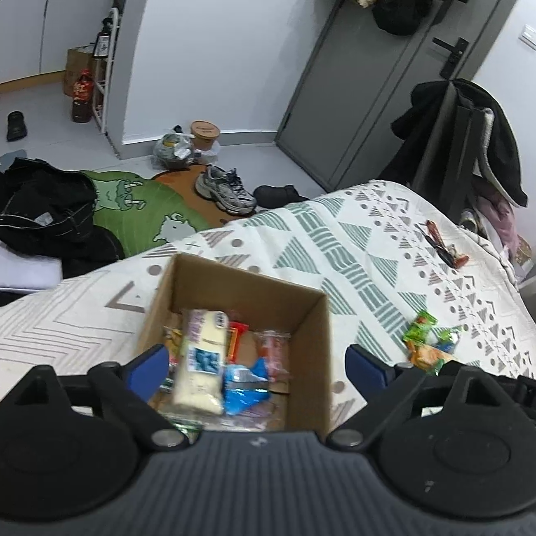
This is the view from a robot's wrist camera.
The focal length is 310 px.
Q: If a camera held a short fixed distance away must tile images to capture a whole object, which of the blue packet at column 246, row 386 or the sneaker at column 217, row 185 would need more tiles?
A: The sneaker.
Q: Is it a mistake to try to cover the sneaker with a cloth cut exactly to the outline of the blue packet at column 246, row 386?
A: Yes.
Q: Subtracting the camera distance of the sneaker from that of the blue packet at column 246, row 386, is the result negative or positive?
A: Negative.
